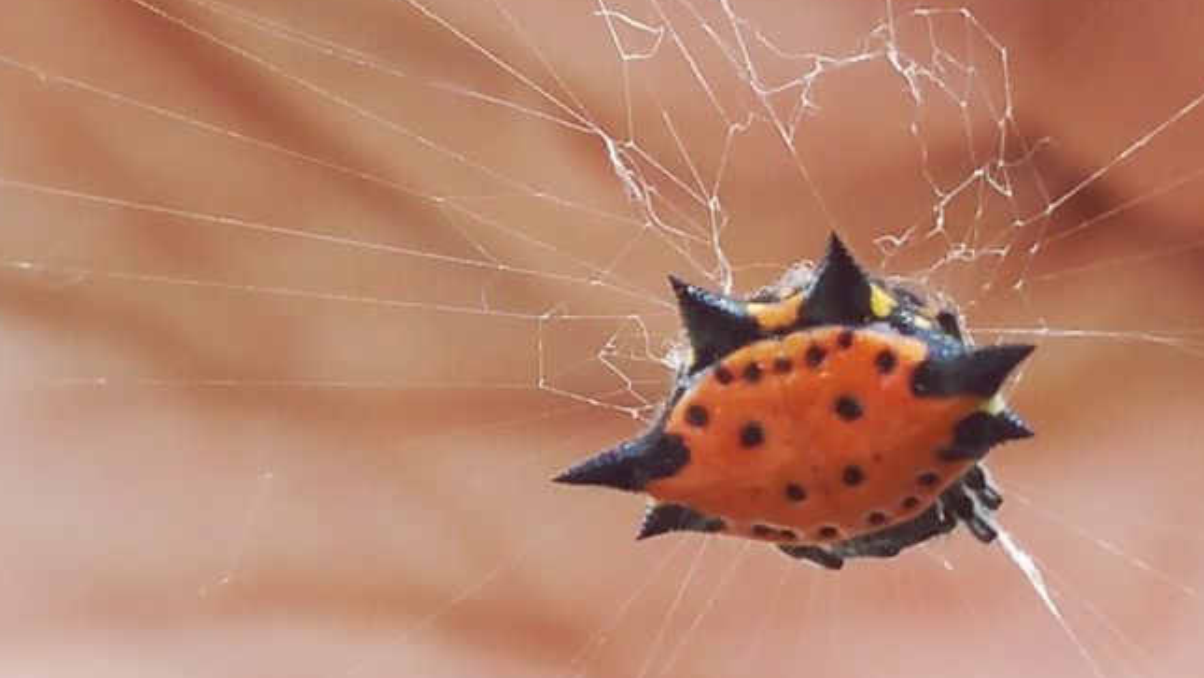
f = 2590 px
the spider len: 1.4 centimeters
